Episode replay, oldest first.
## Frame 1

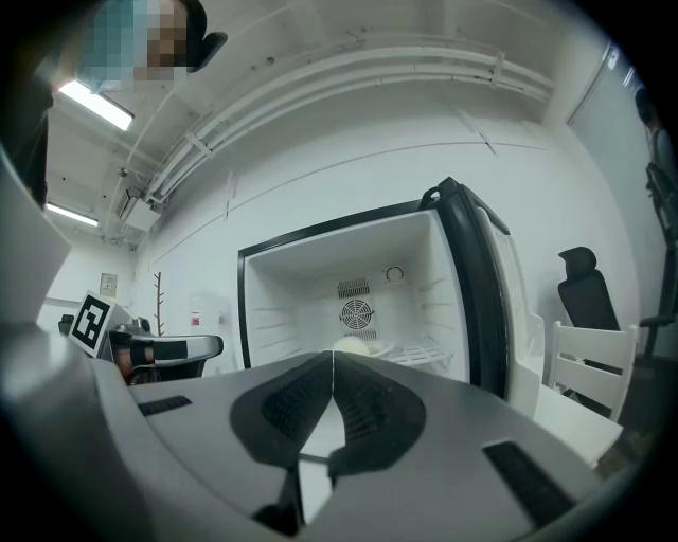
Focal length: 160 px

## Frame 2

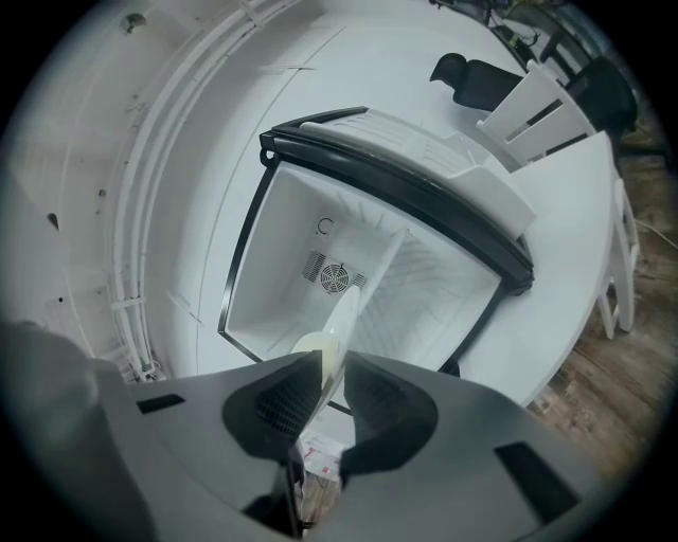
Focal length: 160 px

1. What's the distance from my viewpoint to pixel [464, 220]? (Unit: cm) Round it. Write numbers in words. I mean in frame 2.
sixteen centimetres
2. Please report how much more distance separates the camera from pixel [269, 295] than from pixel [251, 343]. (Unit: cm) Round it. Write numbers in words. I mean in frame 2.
eleven centimetres
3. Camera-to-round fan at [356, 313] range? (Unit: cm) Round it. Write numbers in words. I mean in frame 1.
forty-two centimetres
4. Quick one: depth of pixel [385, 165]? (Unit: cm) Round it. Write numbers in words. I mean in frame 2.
sixteen centimetres
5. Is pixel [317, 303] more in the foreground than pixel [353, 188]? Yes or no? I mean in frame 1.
yes
